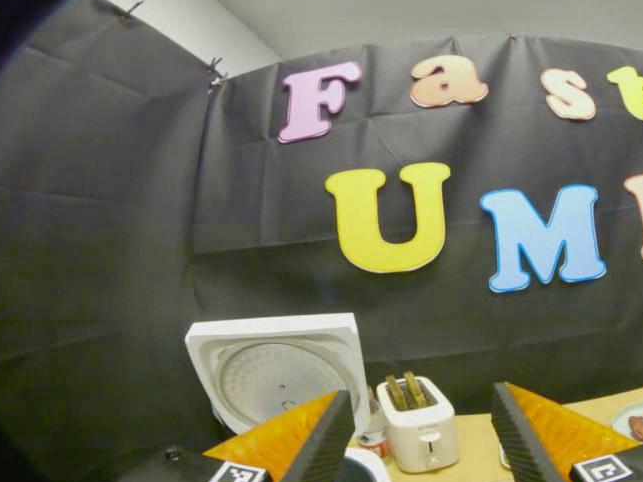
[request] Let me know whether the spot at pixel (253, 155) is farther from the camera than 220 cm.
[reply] no
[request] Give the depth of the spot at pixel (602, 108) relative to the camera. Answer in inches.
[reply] about 26.6 in
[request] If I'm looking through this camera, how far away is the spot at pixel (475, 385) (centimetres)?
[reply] about 76.2 cm
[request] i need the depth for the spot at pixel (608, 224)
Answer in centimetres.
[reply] about 64.8 cm
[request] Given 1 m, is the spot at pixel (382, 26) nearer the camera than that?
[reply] no
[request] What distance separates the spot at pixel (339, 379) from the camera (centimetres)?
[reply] about 44.0 cm
